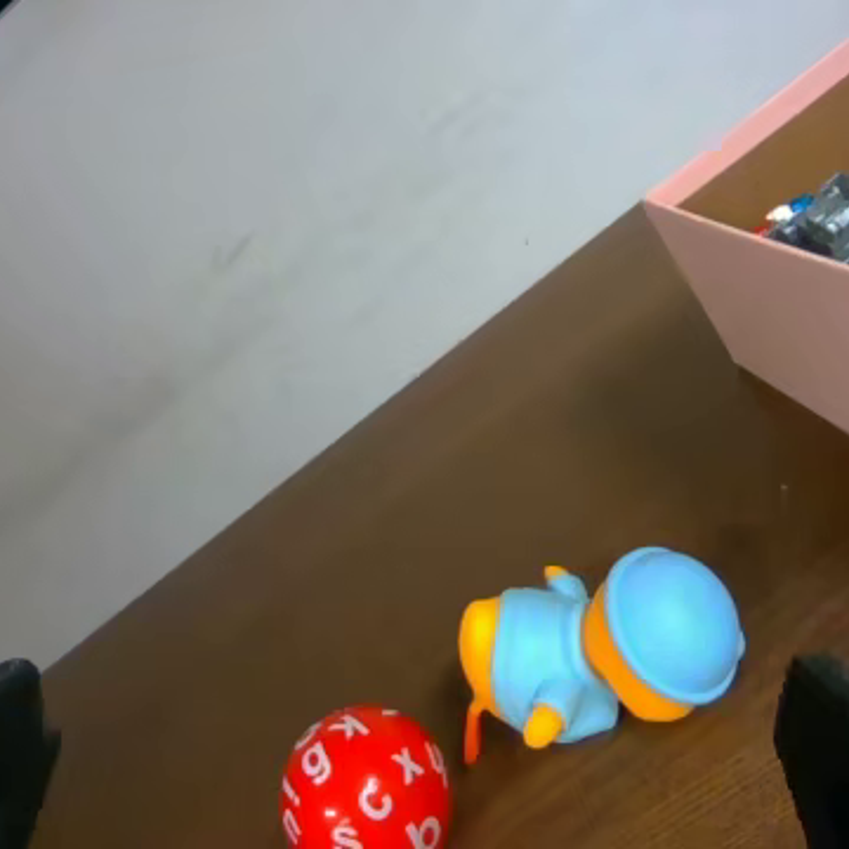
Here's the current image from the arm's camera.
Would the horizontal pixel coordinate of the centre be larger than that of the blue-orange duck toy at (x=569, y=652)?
No
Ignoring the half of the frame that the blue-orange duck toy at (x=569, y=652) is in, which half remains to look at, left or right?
Left
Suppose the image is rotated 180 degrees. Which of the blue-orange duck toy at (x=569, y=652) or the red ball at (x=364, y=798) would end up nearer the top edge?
The red ball
